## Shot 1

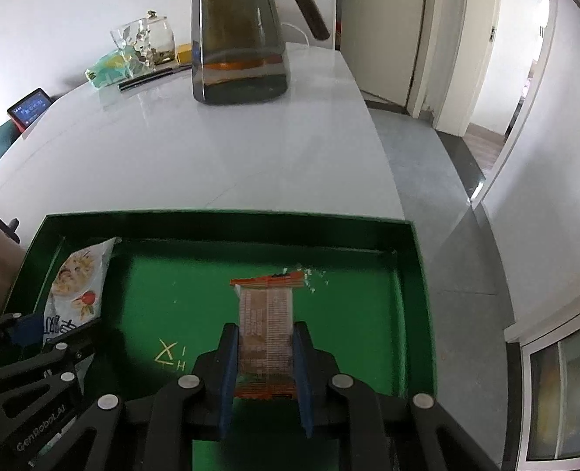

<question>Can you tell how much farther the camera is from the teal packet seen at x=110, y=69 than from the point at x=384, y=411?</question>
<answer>14.4 in.</answer>
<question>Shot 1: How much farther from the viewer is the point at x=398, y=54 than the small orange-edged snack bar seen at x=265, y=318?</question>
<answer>60.1 in.</answer>
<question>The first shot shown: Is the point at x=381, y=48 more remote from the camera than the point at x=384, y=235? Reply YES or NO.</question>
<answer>YES.</answer>
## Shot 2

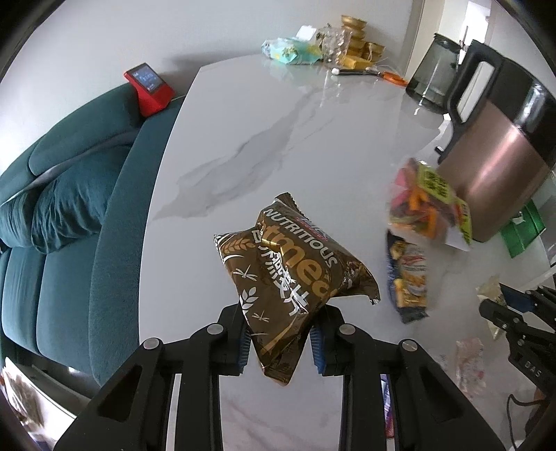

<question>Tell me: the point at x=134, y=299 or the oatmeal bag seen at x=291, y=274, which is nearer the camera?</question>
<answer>The oatmeal bag seen at x=291, y=274.</answer>
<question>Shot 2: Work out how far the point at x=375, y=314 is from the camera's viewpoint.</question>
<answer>6.5 in.</answer>
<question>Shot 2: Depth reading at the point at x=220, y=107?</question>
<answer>12.9 in.</answer>
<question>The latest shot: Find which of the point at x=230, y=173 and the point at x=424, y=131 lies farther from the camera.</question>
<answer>The point at x=424, y=131.</answer>
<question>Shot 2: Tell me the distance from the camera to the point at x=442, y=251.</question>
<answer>7.8 in.</answer>
